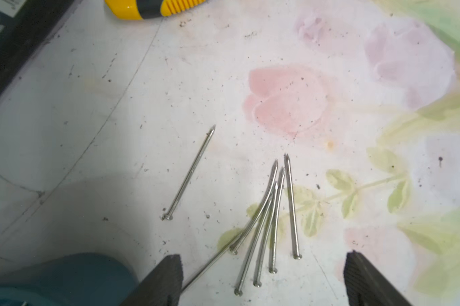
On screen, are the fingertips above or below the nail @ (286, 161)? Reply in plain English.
The fingertips appear below the nail @ (286, 161) in the photo.
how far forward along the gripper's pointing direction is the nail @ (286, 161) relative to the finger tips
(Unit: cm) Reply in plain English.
Depth-wise, along the approach, the nail @ (286, 161) lies in front of the fingers by 9.0 centimetres.
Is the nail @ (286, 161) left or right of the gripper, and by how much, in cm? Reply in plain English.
The left/right displacement of the nail @ (286, 161) relative to the tool tip is 1.8 centimetres to the right.
